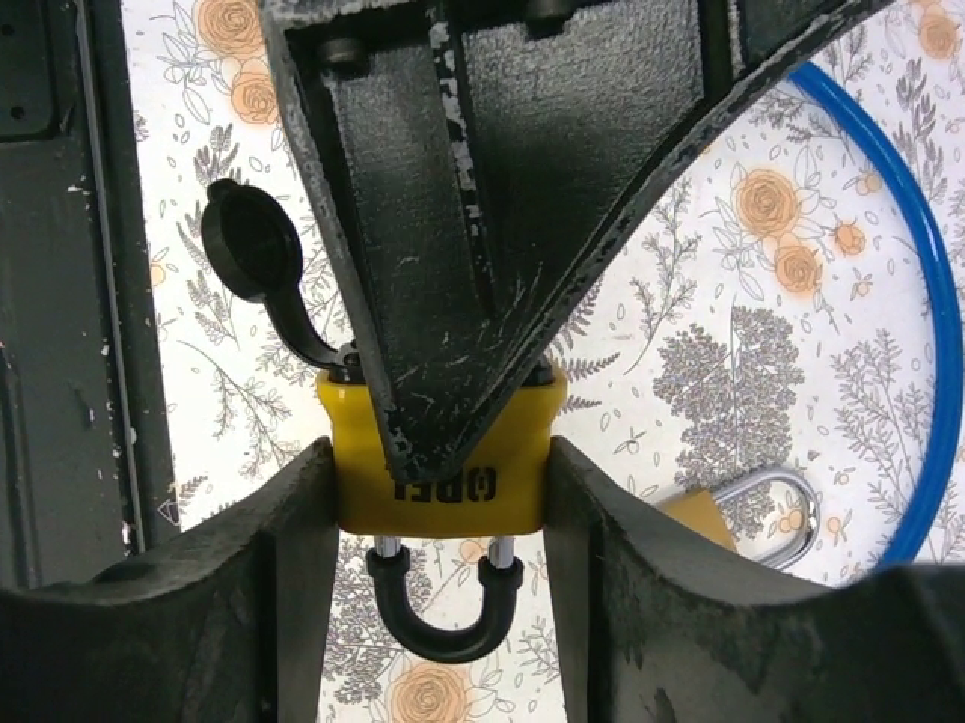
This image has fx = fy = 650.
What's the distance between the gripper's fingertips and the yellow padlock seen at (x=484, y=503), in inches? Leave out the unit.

0.9

